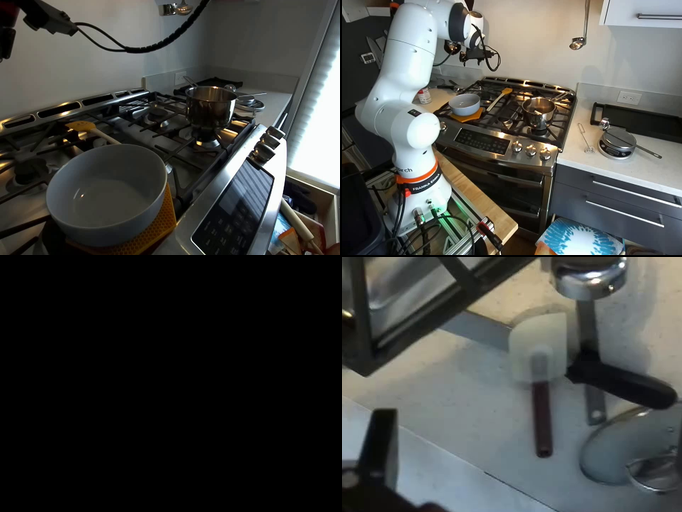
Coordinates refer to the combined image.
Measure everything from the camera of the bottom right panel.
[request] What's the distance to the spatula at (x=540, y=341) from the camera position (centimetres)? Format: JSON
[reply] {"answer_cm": 46.6}
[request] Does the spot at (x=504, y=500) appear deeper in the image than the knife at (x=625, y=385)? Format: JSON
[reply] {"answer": true}
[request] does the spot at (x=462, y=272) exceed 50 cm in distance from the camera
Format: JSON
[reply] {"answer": false}
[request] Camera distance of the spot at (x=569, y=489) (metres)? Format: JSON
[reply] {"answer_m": 0.712}
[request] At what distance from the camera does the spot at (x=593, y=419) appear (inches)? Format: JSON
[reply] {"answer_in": 23.3}
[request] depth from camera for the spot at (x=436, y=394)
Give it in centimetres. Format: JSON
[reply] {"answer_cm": 51.6}
